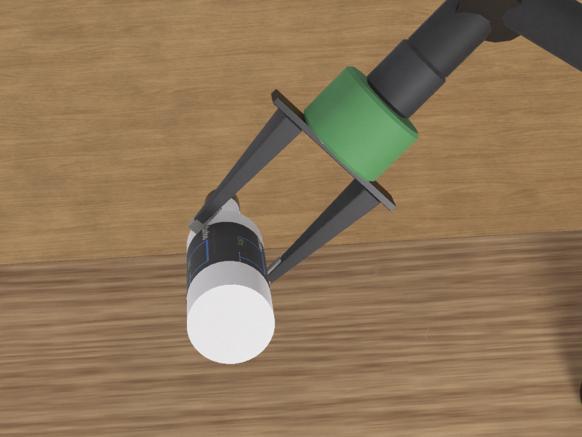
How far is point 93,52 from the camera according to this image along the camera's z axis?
6.561 feet

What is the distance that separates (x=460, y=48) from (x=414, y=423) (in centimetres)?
31.1

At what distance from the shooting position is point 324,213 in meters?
0.953

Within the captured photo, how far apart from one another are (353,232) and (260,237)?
0.871 metres

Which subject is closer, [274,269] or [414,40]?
[414,40]

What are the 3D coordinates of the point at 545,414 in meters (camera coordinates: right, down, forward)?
(0.207, 0.159, 1.009)

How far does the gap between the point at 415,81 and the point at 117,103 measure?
44.04 inches

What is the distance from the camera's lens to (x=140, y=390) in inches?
40.31

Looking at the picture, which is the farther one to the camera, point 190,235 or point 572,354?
point 572,354

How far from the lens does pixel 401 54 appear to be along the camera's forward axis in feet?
2.934

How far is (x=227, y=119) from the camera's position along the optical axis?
1.929m

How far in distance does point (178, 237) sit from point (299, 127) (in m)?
0.934

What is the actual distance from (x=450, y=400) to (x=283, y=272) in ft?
0.603

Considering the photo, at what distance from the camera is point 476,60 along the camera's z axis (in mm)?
1984

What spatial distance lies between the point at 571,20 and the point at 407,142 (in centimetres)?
14.5

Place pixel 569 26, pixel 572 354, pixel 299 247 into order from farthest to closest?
pixel 572 354 → pixel 299 247 → pixel 569 26

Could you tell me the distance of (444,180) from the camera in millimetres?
1866

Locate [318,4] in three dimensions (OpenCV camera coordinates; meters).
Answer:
(0.045, -0.353, 2.047)

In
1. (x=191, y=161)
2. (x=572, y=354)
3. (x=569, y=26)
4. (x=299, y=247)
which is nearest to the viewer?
(x=569, y=26)

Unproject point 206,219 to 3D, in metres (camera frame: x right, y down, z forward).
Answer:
(-0.063, 0.001, 0.936)

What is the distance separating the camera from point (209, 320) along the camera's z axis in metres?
0.844

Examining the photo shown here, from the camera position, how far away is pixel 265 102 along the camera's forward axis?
1945 mm
